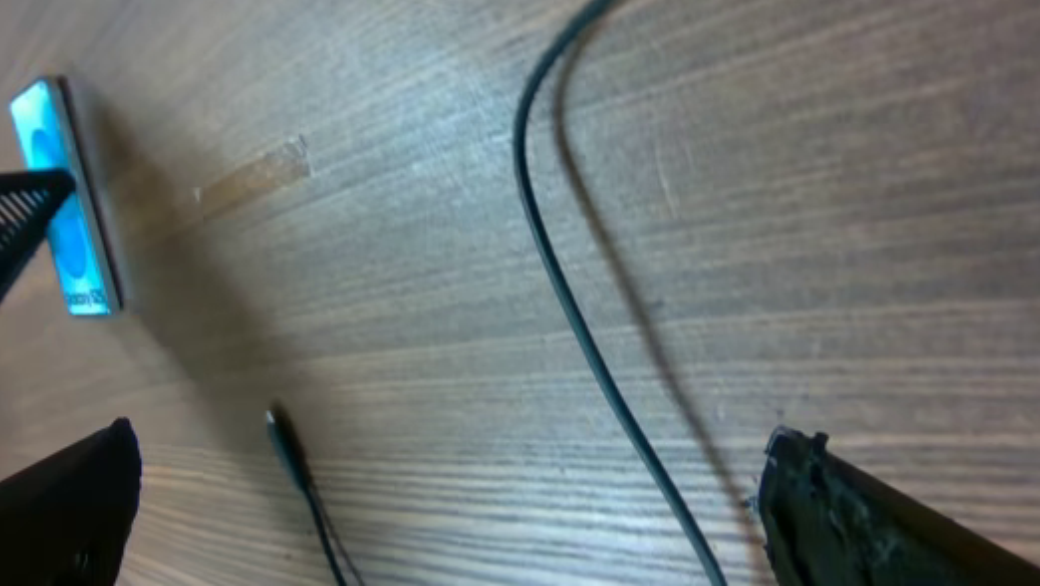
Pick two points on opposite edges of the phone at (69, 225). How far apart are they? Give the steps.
True size ≈ 14.3 cm
Endpoints: (34, 84), (92, 313)
Size in the image = sqrt((92 - 34)^2 + (313 - 84)^2) = 236 px
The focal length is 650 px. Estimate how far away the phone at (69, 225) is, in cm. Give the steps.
Distance from the camera = focal length * true size / size in the image = 650 * 14.3 / 236 = 39.4 cm
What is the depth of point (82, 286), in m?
0.40
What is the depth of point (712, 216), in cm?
16.7
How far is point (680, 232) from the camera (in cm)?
17.3
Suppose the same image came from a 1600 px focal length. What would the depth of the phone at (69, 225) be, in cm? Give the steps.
Distance from the camera = focal length * true size / size in the image = 1600 * 14.3 / 236 = 96.9 cm
